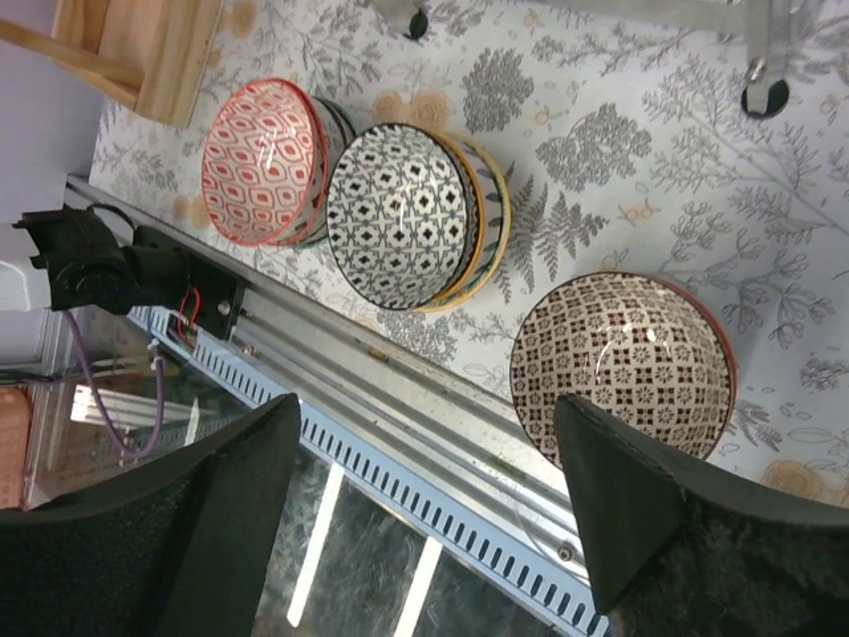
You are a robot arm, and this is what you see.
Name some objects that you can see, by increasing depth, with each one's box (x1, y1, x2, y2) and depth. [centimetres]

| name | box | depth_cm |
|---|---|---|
| brown patterned bowl | [509, 272, 736, 467] | 25.4 |
| black and white patterned bowl | [326, 123, 476, 311] | 37.7 |
| red patterned bowl | [202, 78, 321, 246] | 41.7 |
| wooden rack | [0, 0, 223, 127] | 51.9 |

